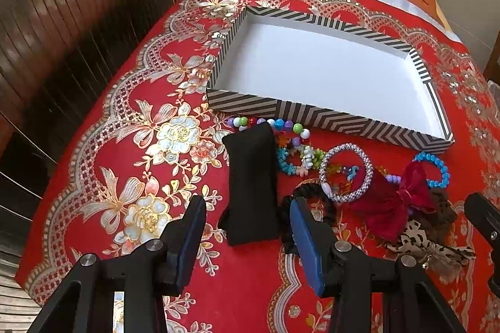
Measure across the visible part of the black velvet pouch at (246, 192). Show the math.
Physical span ≈ 9.9 cm
Edges: (245, 130), (248, 242)
Span in the image = √((248 - 245)² + (242 - 130)²) = 112 px
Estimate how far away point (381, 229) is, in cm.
18.0
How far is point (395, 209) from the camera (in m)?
0.18
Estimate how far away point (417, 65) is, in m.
0.31
